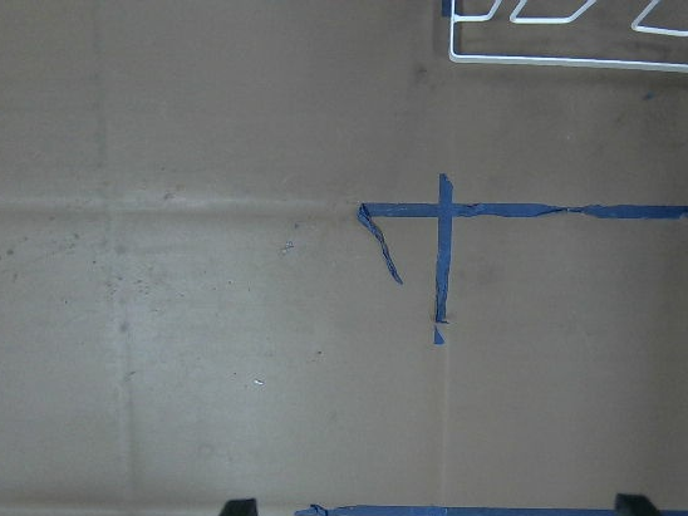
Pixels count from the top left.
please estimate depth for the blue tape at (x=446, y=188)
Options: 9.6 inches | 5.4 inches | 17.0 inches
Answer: 17.0 inches
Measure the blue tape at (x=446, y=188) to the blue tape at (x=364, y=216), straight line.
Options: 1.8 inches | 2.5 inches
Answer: 2.5 inches
